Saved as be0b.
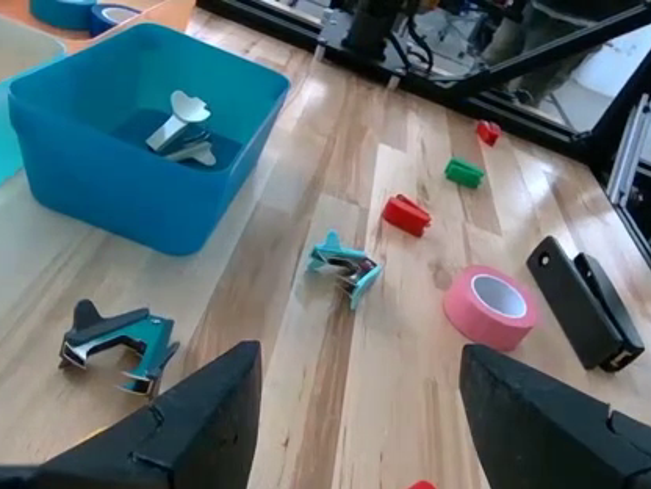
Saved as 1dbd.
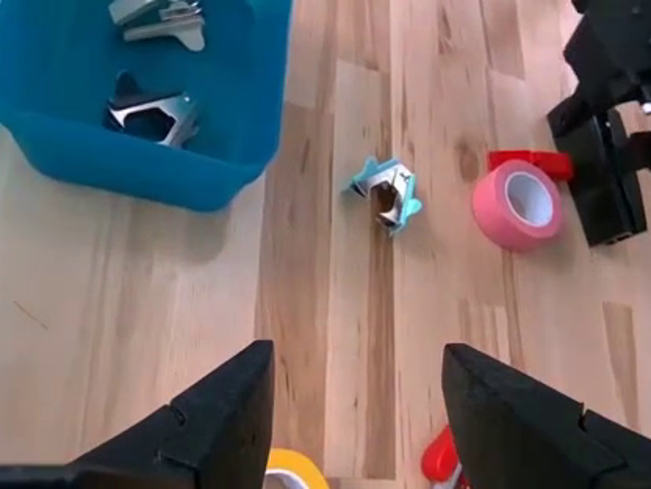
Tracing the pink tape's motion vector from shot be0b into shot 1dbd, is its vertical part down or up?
up
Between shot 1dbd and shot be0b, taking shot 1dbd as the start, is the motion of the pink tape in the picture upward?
no
